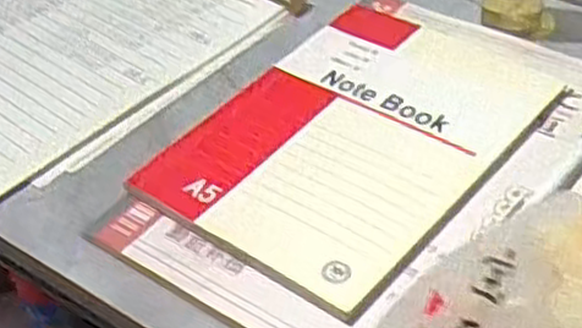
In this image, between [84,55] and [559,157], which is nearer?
[559,157]

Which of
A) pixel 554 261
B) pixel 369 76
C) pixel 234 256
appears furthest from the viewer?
pixel 369 76

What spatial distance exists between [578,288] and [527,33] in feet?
1.102

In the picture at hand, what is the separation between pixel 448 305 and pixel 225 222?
0.189 m

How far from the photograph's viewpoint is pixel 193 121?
477mm

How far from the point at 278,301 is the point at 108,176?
4.89 inches

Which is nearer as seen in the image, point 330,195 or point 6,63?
point 330,195

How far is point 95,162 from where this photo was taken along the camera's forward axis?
1.510 ft

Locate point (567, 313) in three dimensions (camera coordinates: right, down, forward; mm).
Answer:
(69, 38, 217)

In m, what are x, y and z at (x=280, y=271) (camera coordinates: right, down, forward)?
(-0.005, 0.049, 0.389)

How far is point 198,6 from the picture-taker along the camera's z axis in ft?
1.867

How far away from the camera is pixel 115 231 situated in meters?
0.417

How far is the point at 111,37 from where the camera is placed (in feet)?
1.835

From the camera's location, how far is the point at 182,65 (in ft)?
1.742

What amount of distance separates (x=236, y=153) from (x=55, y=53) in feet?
0.583

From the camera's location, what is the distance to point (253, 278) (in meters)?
0.394

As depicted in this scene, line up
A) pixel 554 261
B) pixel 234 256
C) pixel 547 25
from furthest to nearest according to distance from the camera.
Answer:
1. pixel 547 25
2. pixel 234 256
3. pixel 554 261

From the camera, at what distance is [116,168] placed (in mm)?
452

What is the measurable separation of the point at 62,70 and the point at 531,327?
391 mm

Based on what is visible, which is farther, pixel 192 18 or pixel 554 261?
pixel 192 18

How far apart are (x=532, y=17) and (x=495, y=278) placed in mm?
328

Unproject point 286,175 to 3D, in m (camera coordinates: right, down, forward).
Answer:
(-0.002, 0.006, 0.429)

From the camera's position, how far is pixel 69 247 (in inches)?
16.52
